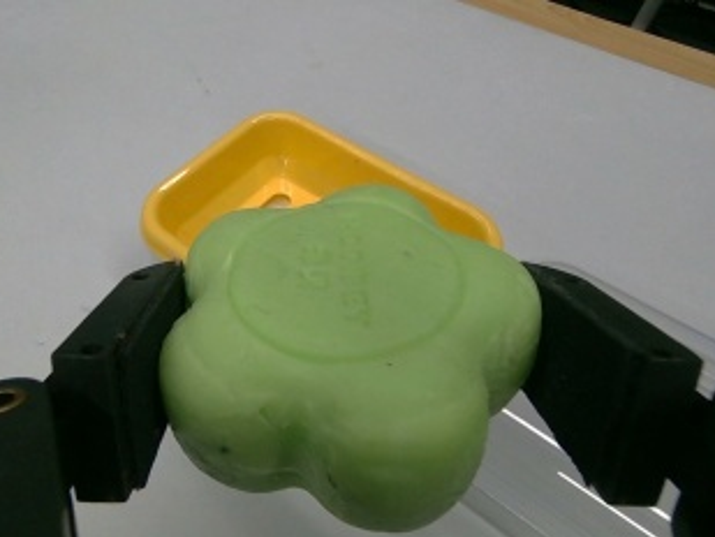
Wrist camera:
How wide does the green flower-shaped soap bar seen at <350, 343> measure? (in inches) 2.1 inches
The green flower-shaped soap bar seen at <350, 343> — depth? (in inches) 2.8 inches
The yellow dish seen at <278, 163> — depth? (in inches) 9.6 inches
